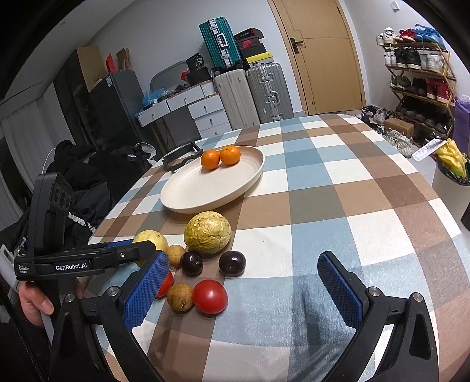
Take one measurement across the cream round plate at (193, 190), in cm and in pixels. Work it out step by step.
Actual size ≈ 18.7 cm
Opposite edges: (160, 197), (262, 166)
Size in pixels = √((262 - 160)² + (197 - 166)²) = 107 px
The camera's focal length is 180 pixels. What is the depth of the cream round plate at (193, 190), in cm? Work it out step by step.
Depth = focal length × actual size / size in pixels = 180 × 18.7 / 107 = 31.5 cm
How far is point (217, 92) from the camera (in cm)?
151.8
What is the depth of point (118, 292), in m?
0.062
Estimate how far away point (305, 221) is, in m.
0.194
